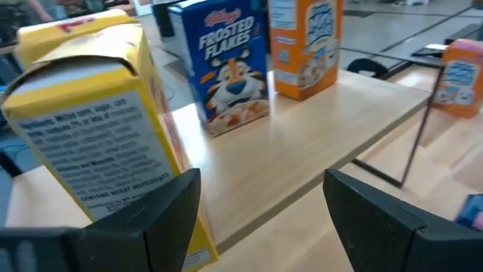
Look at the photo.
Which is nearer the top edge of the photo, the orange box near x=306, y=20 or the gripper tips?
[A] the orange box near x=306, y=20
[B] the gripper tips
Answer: A
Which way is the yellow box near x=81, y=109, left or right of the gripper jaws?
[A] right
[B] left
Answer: B
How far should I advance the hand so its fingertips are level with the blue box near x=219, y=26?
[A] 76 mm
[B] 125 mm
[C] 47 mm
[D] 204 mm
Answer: B
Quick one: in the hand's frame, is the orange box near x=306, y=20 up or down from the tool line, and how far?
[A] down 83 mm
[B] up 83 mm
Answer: B
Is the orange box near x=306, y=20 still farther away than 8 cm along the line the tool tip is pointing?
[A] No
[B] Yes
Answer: B
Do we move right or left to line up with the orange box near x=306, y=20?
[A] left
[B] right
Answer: B
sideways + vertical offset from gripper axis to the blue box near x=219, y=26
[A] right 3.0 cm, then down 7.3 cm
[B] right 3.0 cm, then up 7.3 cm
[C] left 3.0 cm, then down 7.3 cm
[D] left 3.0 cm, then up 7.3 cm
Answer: D
